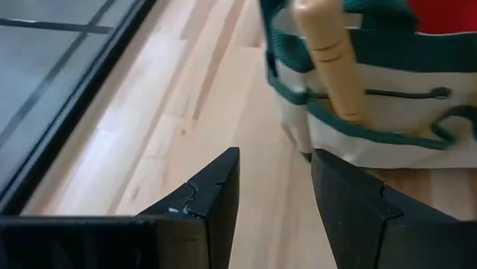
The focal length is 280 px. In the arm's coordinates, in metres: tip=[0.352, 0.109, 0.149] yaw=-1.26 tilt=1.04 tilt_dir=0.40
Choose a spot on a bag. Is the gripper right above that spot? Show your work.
Bag: pixel (429, 132)
Going straight down, the gripper lands at: (296, 252)
Offset right in the image: about 0.089 m
Offset up in the image: about 0.045 m
Image right, in the arm's axes = (cos(yaw), sin(yaw)) = (cos(-1.26), sin(-1.26)) = (0.306, -0.952)
Image up, in the arm's axes = (-sin(yaw), cos(yaw)) = (0.952, 0.306)
Move = offset right * image right + offset up * image up = 0.089 * (0.306, -0.952) + 0.045 * (0.952, 0.306) = (0.070, -0.071) m
Goal = tip + move = (0.352, 0.109) + (0.070, -0.071) = (0.422, 0.038) m
Distance to move = sqrt(0.070^2 + (-0.071)^2) = 0.100 m
Lined up (within 0.02 m)? 0.100 >= 0.02, so no
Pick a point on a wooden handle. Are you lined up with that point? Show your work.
Wooden handle: pixel (317, 11)
Going straight down, the gripper lands at: (296, 252)
Offset right in the image: about 0.021 m
Offset up in the image: about 0.048 m
Image right, in the arm's axes = (cos(yaw), sin(yaw)) = (cos(-1.26), sin(-1.26)) = (0.306, -0.952)
Image up, in the arm's axes = (-sin(yaw), cos(yaw)) = (0.952, 0.306)
Move = offset right * image right + offset up * image up = 0.021 * (0.306, -0.952) + 0.048 * (0.952, 0.306) = (0.052, -0.005) m
Goal = tip + move = (0.352, 0.109) + (0.052, -0.005) = (0.404, 0.104) m
Distance to move = sqrt(0.052^2 + (-0.005)^2) = 0.052 m
Lined up (within 0.02 m)? 0.052 >= 0.02, so no
